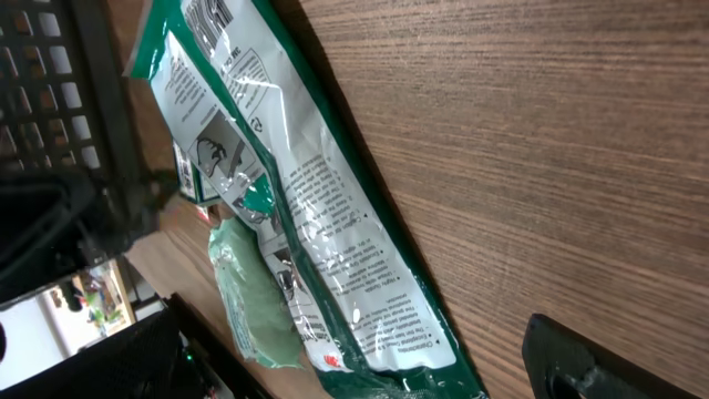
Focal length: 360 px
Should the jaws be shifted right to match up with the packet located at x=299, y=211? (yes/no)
no

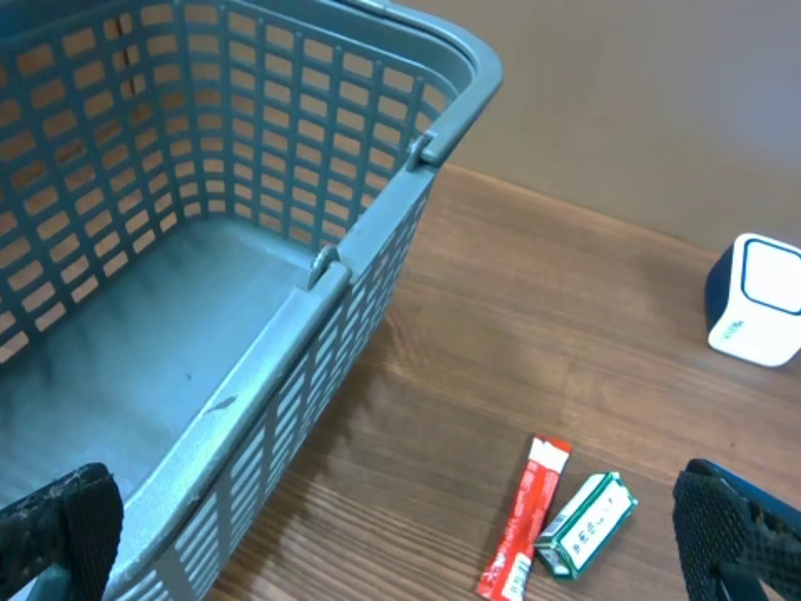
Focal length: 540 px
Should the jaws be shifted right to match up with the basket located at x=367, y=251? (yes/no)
no

